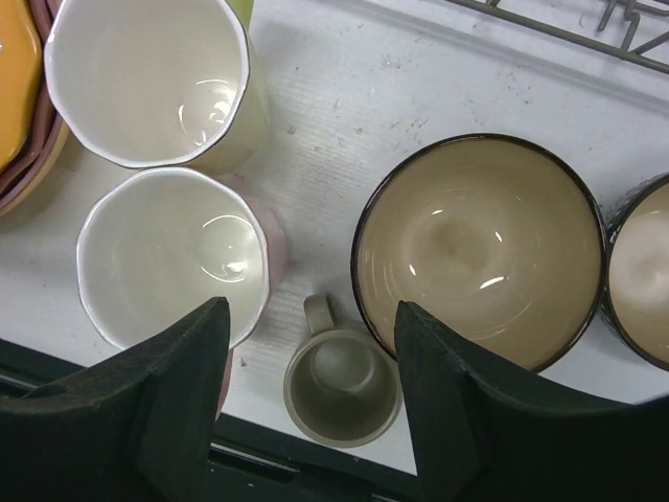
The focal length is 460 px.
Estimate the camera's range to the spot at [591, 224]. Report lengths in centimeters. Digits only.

23.3

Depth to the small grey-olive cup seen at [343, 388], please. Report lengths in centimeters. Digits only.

30.0

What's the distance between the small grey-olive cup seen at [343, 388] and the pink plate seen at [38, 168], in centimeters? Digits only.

23.0

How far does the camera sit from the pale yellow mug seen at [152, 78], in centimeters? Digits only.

21.3

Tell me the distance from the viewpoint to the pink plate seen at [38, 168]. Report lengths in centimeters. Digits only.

25.7

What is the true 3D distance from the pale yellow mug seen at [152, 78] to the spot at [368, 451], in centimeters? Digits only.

26.3

